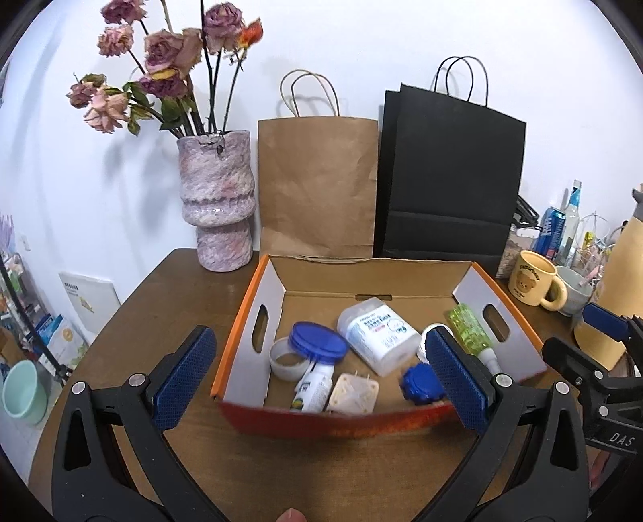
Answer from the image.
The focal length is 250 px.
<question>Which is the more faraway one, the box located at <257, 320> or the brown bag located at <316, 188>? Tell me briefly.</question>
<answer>The brown bag is the more distant one.</answer>
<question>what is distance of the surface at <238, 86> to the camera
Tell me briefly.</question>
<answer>Roughly 36.0 centimetres from the viewpoint.</answer>
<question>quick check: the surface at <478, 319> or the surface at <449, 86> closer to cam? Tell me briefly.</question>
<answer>Closer: the surface at <478, 319></answer>
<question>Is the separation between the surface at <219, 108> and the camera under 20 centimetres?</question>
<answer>No.</answer>
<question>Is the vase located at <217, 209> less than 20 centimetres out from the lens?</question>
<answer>No.</answer>
